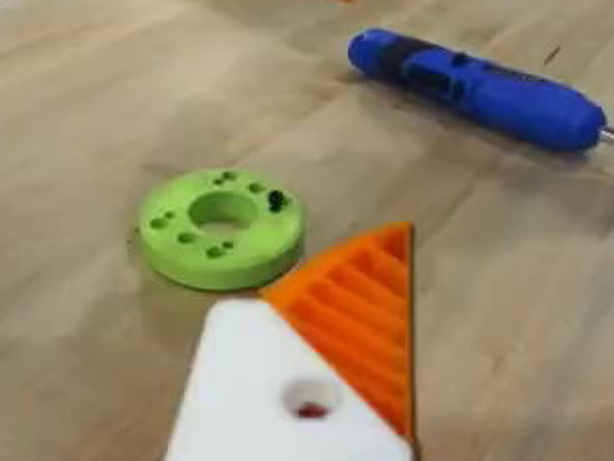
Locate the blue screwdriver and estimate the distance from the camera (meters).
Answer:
[475,89], 0.526 meters

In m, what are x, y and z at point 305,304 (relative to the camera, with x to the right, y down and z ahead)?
(0.000, 0.016, 0.162)

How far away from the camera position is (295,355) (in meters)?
0.142

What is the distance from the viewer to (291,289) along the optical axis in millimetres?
166

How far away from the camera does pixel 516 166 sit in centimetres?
50.8

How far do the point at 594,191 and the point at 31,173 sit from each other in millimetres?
360

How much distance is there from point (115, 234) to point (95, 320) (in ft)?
0.218

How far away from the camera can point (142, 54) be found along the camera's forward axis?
600 millimetres

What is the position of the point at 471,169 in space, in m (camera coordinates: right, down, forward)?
(0.113, -0.042, 0.502)

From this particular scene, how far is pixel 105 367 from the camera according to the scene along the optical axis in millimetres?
358

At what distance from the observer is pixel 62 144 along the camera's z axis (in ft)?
1.633

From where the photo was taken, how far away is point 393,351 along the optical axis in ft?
0.497

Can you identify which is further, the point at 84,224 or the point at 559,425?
the point at 84,224

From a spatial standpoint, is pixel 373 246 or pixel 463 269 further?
pixel 463 269

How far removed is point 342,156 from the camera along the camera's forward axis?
506 mm

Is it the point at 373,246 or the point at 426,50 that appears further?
the point at 426,50

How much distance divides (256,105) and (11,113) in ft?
0.527

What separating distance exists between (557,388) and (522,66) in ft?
1.186
